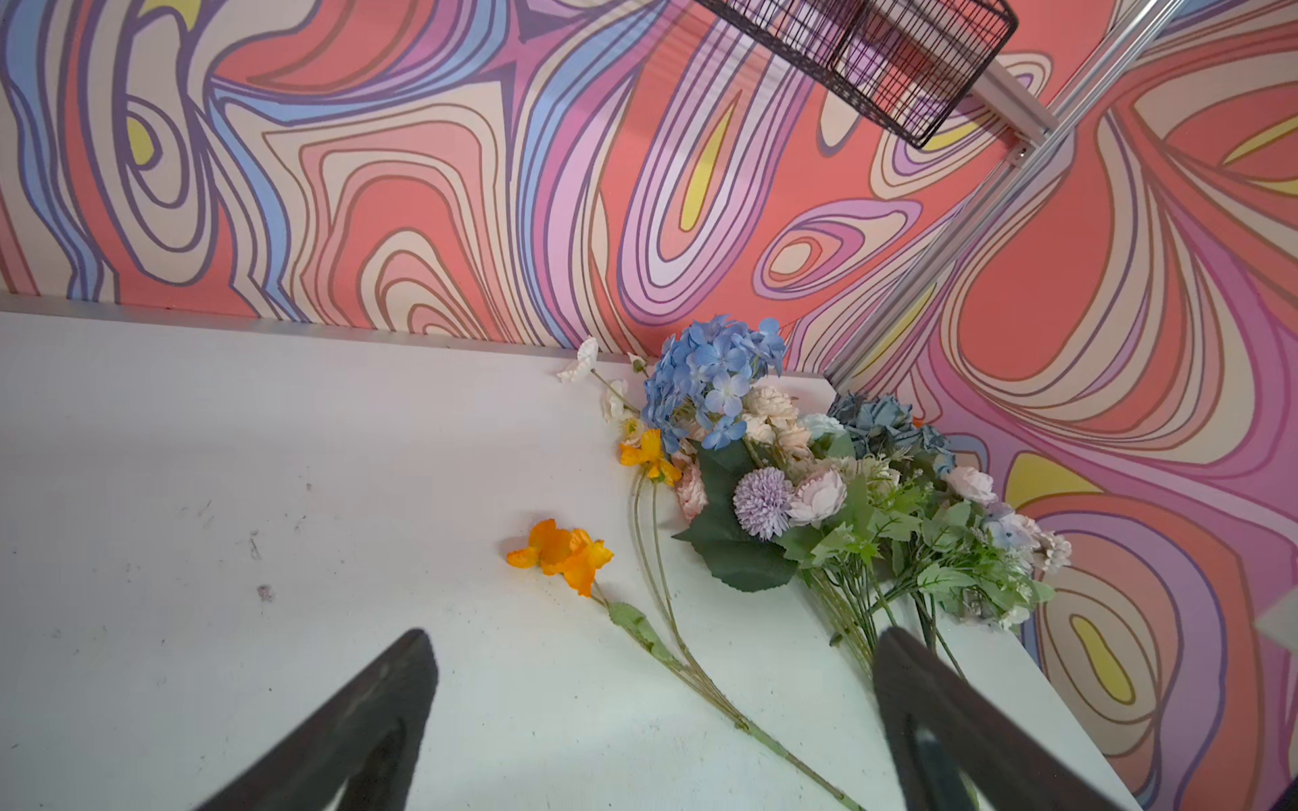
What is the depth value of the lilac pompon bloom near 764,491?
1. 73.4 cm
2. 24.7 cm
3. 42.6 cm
3
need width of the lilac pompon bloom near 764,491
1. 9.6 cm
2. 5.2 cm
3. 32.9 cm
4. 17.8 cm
2
